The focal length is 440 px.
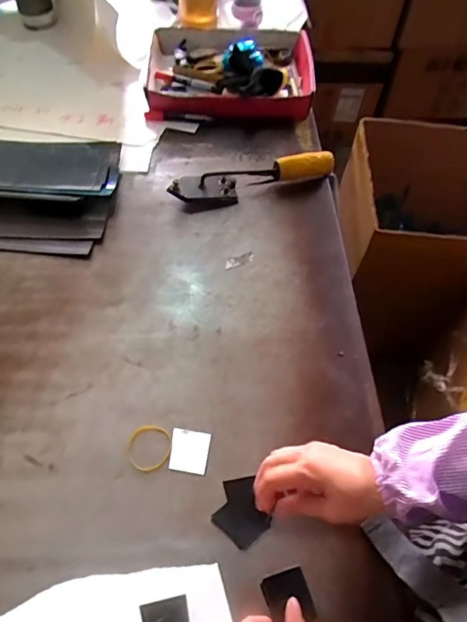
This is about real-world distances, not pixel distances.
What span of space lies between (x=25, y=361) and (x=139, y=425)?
0.17 metres

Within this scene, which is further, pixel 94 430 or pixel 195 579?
pixel 94 430

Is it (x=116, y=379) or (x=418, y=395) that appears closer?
(x=116, y=379)

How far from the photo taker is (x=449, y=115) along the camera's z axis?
6.694ft

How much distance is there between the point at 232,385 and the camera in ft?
1.76

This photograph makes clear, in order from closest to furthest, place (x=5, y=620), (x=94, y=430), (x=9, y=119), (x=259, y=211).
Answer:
1. (x=5, y=620)
2. (x=94, y=430)
3. (x=259, y=211)
4. (x=9, y=119)

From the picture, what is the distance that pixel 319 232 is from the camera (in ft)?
2.31

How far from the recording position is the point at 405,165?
4.303 feet

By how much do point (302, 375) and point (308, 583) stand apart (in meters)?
0.22

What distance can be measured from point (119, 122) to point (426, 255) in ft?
2.40

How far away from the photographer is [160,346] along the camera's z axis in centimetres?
56.5

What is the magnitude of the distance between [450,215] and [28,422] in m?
1.40

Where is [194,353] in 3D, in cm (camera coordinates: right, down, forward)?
(-5.0, 5.4, 56.2)

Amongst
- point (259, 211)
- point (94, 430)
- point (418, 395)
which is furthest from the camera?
point (418, 395)

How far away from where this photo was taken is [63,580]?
1.403 ft

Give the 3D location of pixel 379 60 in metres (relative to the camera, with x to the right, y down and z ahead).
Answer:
(0.551, -0.945, 1.654)

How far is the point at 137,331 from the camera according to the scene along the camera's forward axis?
0.57 meters

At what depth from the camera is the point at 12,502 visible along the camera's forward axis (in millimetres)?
463

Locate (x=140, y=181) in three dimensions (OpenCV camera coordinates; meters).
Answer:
(-0.153, -0.214, 0.723)

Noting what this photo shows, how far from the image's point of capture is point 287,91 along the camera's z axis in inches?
33.13

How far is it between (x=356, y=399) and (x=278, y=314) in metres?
0.15

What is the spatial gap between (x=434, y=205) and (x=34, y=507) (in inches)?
55.14
